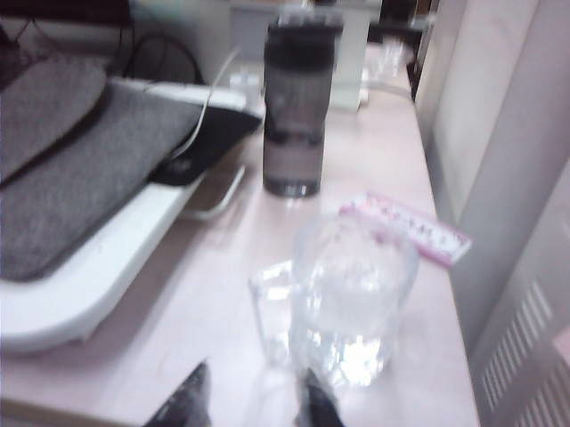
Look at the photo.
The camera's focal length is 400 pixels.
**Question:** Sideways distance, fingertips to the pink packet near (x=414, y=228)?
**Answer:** right 5.3 inches

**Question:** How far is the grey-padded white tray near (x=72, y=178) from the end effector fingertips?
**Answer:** about 12.7 inches

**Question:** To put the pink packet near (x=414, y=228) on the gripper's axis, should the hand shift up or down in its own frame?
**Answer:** down

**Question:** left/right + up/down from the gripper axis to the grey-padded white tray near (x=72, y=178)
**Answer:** left 7.2 inches; down 2.5 inches

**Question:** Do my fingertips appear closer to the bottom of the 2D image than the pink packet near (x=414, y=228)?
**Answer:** yes

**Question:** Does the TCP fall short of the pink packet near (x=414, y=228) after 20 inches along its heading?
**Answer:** no

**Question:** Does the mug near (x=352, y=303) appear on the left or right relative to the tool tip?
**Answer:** right

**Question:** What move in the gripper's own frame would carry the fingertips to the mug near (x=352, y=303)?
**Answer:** right 1.7 inches; down 3.1 inches; forward 4.5 inches

